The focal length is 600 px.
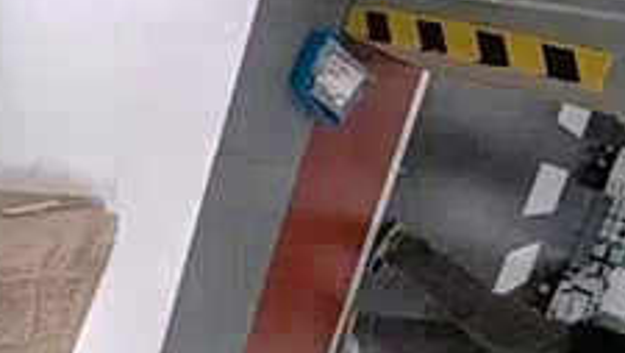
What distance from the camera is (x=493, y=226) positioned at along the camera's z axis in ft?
17.74

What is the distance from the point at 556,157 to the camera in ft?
22.49

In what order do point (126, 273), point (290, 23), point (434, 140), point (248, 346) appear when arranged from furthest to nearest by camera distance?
point (434, 140), point (248, 346), point (290, 23), point (126, 273)

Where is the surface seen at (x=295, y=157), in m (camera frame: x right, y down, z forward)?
(-0.066, -0.069, 2.151)

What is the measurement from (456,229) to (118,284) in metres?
4.22

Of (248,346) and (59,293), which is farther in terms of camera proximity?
(248,346)

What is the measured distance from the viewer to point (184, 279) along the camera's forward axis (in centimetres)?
181.4

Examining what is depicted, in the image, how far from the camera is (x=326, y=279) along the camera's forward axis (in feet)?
9.09

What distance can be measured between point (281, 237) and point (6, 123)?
2034mm

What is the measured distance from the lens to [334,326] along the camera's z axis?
305.2cm

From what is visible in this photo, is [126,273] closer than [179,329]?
Yes

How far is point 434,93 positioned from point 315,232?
3.641ft

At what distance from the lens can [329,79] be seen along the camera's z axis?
6.362 feet

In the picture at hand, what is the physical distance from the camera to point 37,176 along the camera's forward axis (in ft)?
0.91

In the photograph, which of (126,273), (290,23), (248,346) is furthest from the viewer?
(248,346)

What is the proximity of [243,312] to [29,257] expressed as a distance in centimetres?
197.5

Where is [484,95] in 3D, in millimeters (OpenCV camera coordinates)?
(1040, -498, 3931)

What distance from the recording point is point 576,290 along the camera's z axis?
9.00 metres

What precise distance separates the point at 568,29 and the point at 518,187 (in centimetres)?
414.6

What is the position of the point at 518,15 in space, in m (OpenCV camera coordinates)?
(0.569, -0.456, 1.808)

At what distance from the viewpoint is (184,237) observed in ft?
1.26

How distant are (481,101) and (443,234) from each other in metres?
0.92
